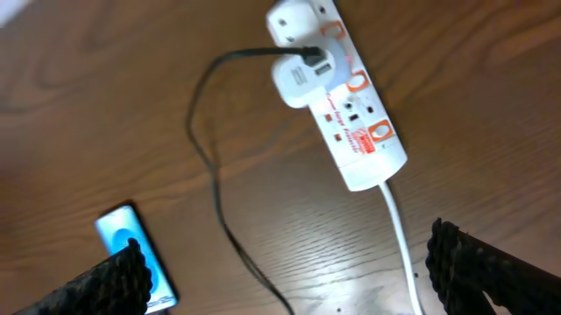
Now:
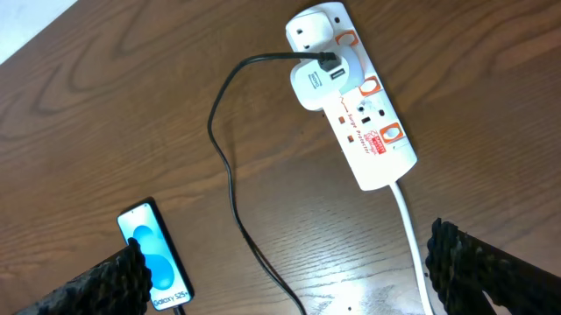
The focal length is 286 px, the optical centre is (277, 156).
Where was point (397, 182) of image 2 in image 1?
[386, 182]
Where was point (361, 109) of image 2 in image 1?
[349, 106]
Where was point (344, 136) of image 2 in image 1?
[331, 134]
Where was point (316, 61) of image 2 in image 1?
[298, 56]
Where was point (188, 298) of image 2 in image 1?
[173, 302]
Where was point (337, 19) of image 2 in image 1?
[322, 9]
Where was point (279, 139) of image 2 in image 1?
[263, 137]
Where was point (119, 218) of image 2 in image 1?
[98, 221]
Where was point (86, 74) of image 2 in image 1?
[56, 69]
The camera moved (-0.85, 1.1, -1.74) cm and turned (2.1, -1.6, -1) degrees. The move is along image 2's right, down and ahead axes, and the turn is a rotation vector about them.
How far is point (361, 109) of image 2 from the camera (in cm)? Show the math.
Match in image 1: (349, 106)
Lens distortion: small
Without the rotation = (349, 106) rotated by (-2.1, 1.6, 1) degrees = (358, 118)
Shift in y = 118 - 109 = 9 px, too small to triangulate
Depth ≈ 29.7 cm
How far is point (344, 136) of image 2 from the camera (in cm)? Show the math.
Match in image 1: (331, 134)
Lens distortion: small
Without the rotation = (331, 134) rotated by (-2.1, 1.6, 1) degrees = (339, 145)
Shift in y = 145 - 136 = 9 px, too small to triangulate
Depth ≈ 30.5 cm
